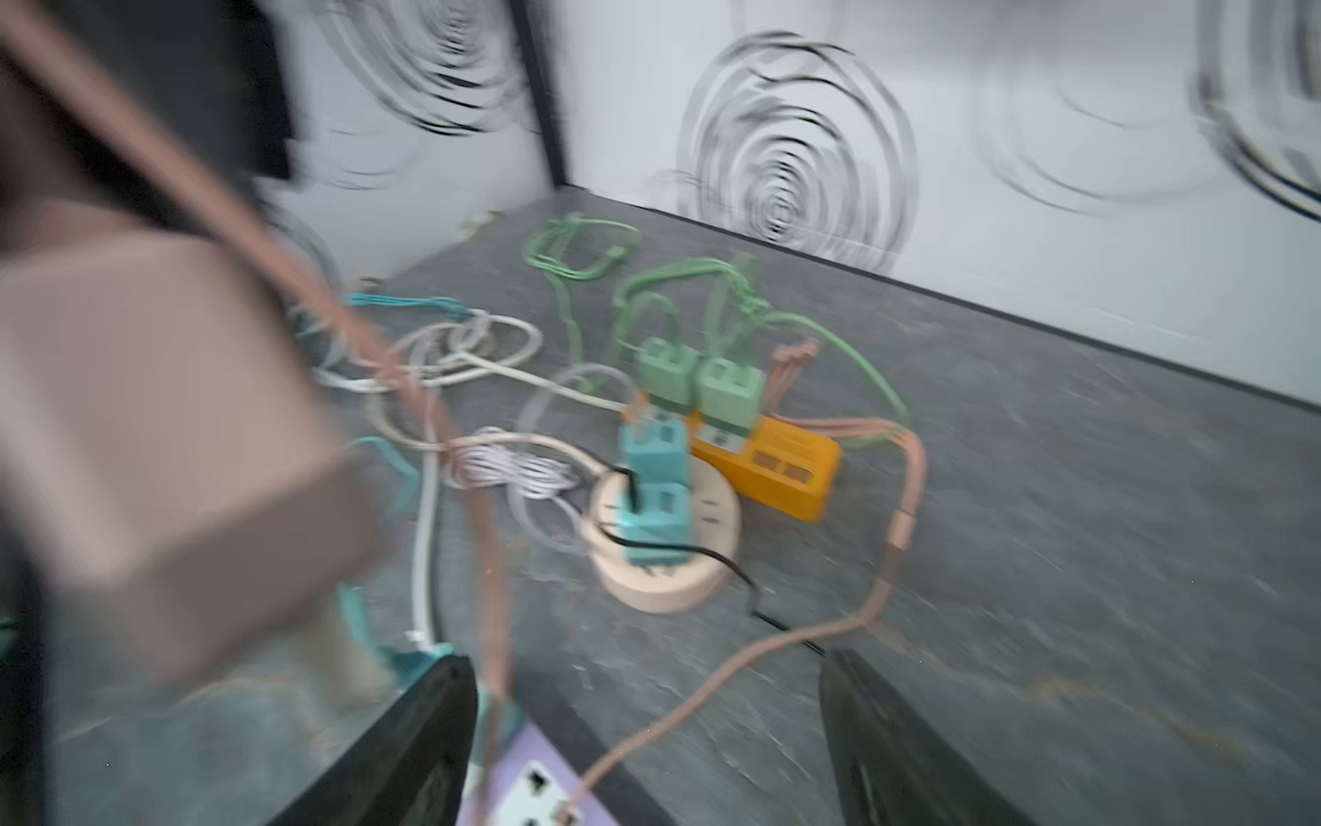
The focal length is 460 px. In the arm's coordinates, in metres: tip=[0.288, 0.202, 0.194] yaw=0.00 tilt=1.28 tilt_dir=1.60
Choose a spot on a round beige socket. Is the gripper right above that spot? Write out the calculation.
Round beige socket: pixel (662, 589)
Spot straight below the gripper: (686, 820)
Gap right in the image: about -0.005 m
Gap up in the image: about 0.094 m
Image right, in the arm's axes = (cos(yaw), sin(yaw)) = (cos(0.00), sin(0.00)) = (1.000, 0.000)
Image up, in the arm's axes = (-sin(yaw), cos(yaw)) = (0.000, 1.000)
Move = gap right * image right + gap up * image up = -0.005 * (1.000, 0.000) + 0.094 * (0.000, 1.000) = (-0.005, 0.094) m
Target = tip + move = (0.288, 0.202) + (-0.005, 0.094) = (0.283, 0.296) m
Length of the move = sqrt((-0.005)^2 + 0.094^2) = 0.094 m
Lined up (within 0.02 m)? 0.094 >= 0.02, so no
